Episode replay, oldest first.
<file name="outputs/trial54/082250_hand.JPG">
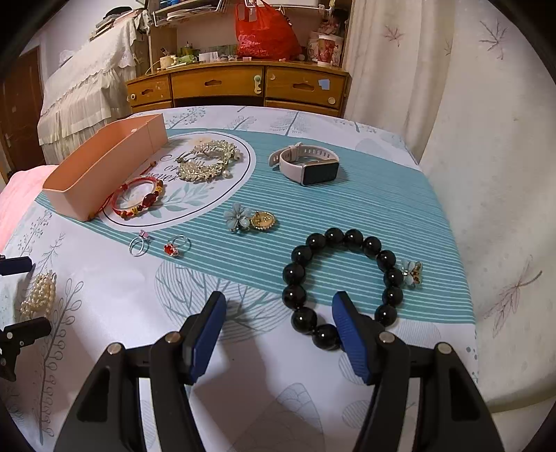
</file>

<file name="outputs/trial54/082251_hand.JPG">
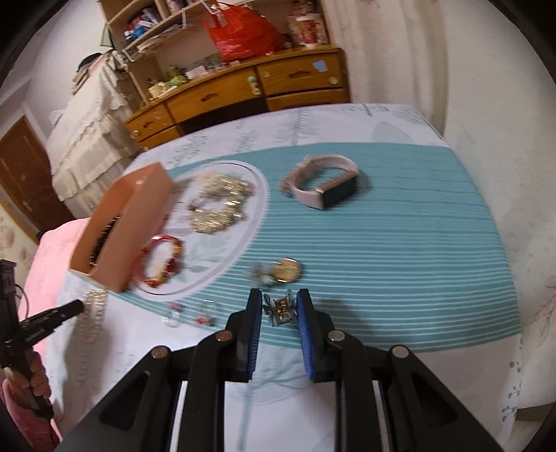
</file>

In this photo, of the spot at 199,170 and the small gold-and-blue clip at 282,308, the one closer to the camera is the small gold-and-blue clip at 282,308.
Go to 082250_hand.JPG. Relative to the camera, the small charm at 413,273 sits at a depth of 13.3 cm.
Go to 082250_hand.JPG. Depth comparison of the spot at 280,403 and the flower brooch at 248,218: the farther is the flower brooch at 248,218.
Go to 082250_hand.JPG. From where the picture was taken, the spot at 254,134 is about 27.8 cm away.
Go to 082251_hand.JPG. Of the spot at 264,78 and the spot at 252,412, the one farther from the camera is the spot at 264,78.
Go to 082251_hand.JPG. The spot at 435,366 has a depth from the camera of 9.0 cm.
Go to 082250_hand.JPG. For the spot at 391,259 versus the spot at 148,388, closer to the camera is the spot at 148,388.
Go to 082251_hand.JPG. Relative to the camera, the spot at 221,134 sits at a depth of 34.7 cm.
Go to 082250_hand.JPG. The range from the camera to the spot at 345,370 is 10.3 cm.
